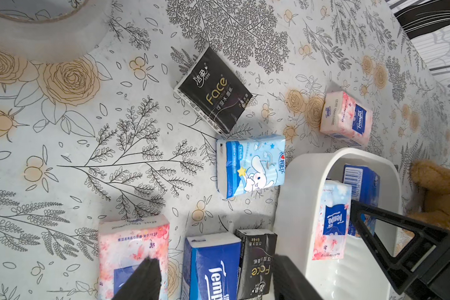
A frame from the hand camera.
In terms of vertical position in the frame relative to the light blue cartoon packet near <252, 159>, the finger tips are further down.
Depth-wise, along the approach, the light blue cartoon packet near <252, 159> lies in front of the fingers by 12 cm.
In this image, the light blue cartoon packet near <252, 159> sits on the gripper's right.
